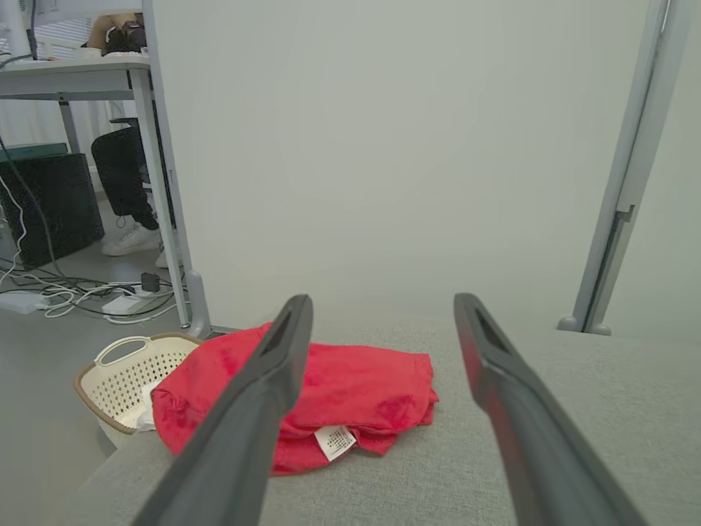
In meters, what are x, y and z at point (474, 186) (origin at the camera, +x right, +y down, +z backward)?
(0.259, -0.160, -0.731)

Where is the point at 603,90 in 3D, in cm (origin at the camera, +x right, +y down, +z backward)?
(45.9, -31.7, -60.4)

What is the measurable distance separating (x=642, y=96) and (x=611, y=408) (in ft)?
1.932

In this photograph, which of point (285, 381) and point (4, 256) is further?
point (4, 256)

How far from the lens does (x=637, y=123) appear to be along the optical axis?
60.1cm

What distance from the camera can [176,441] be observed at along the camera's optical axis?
0.280 m

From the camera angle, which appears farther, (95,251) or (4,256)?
(95,251)

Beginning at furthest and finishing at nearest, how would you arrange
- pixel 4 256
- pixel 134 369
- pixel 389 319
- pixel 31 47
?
pixel 4 256 > pixel 31 47 > pixel 134 369 > pixel 389 319

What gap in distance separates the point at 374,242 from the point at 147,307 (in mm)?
973

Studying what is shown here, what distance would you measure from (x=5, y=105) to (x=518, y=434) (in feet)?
9.892

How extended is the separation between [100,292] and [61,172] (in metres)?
0.757

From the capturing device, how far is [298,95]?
0.781 metres

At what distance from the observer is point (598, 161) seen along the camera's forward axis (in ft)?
2.111

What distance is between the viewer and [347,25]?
70.7cm

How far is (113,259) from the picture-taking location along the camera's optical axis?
6.180 feet

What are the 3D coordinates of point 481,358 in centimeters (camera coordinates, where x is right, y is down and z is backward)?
(3.0, 2.2, -7.9)

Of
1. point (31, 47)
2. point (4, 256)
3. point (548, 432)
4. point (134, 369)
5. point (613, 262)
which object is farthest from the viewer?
point (4, 256)

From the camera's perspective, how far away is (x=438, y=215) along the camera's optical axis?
2.539 ft

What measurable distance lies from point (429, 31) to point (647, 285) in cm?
67.0

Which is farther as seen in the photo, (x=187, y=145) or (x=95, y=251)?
(x=95, y=251)

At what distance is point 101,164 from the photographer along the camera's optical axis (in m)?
1.839

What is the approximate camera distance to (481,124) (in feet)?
2.264

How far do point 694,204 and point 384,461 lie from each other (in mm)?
751
